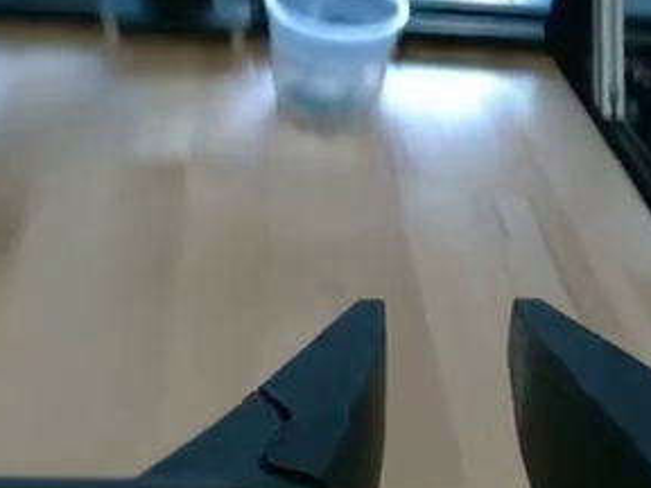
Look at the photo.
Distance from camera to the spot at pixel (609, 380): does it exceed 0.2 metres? no
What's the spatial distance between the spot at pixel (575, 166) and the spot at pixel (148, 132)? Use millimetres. approx. 321 millimetres
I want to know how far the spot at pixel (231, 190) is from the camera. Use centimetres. approx. 48.9 centimetres
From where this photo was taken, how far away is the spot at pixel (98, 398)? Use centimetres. approx. 36.1 centimetres
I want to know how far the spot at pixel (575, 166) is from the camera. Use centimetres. approx. 55.4 centimetres
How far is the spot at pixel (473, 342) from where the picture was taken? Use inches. approx. 16.2 inches
